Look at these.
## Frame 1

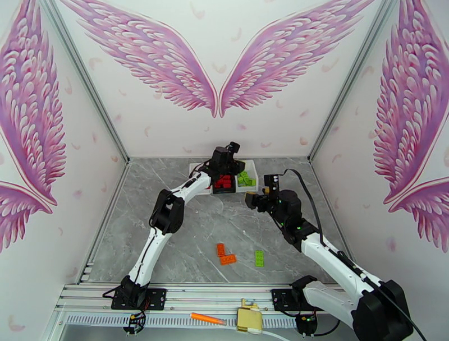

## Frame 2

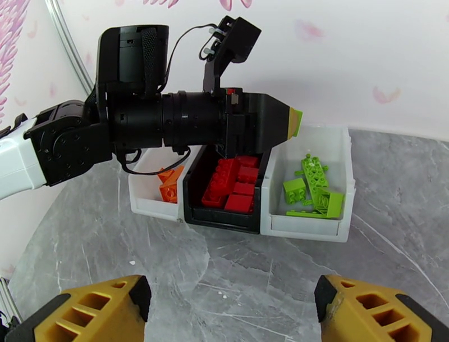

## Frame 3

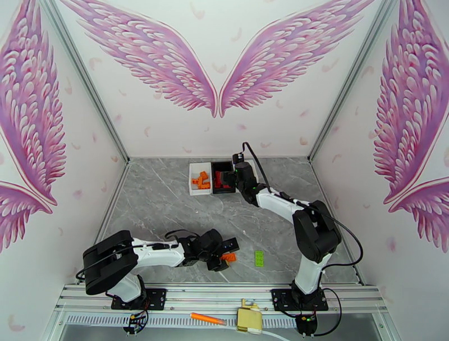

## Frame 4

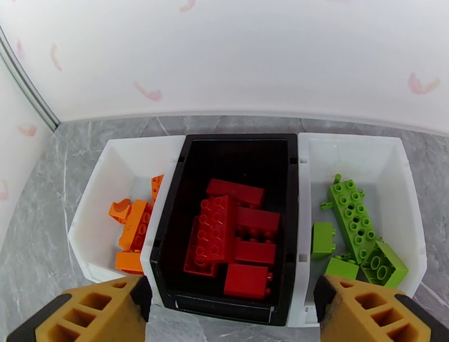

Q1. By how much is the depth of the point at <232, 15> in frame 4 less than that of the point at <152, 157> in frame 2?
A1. 182 millimetres

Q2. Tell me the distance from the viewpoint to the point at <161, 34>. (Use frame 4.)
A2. About 303 millimetres

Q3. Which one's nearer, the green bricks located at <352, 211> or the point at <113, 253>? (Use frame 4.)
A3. The green bricks located at <352, 211>

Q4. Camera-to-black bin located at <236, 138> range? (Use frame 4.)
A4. About 240 millimetres

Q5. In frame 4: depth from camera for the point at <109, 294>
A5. About 69 millimetres

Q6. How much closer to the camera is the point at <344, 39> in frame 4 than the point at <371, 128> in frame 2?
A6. 207 millimetres

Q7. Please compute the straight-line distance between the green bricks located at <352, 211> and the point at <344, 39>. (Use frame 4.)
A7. About 222 millimetres

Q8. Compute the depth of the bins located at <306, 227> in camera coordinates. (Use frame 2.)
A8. About 288 millimetres

